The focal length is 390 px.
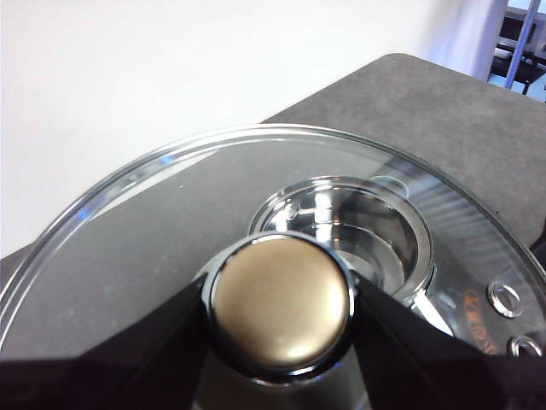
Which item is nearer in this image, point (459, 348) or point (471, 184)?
point (459, 348)

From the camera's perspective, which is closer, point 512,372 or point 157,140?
point 512,372

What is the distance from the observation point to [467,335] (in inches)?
7.21

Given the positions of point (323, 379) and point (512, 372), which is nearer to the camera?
point (512, 372)

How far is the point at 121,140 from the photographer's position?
73.7cm

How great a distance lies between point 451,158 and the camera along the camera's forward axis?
2.564ft

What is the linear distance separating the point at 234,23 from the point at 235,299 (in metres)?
0.764

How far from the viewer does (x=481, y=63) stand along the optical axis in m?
1.585

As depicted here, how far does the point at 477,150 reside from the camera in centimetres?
78.7

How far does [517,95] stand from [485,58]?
2.644ft

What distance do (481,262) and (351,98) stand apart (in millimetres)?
849

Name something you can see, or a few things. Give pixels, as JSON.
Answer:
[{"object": "glass lid", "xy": [170, 222]}, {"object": "pot", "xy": [341, 231]}]

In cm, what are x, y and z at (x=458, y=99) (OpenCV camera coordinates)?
(42.4, -25.1, 92.1)

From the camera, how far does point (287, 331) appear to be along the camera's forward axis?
95 mm

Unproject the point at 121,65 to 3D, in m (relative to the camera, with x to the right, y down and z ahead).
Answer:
(-0.268, -0.238, 0.661)

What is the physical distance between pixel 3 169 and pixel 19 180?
0.032m

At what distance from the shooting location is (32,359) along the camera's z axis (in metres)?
0.180

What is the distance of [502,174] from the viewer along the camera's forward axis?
732mm
